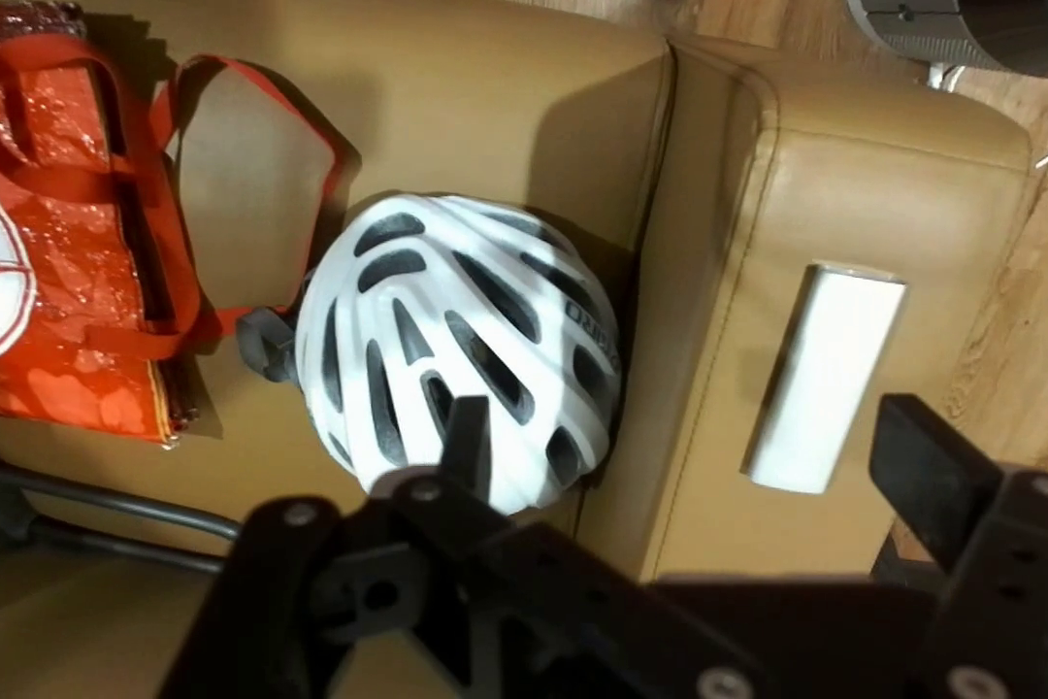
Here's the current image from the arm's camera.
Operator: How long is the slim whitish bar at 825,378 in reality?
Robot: 9.5 cm
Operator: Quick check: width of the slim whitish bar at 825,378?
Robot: 3.6 cm
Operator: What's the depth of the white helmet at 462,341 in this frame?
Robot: 40.6 cm
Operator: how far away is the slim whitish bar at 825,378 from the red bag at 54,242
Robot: 49.1 cm
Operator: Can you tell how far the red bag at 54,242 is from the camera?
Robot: 47.7 cm
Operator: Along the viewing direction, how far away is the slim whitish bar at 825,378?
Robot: 27.0 cm
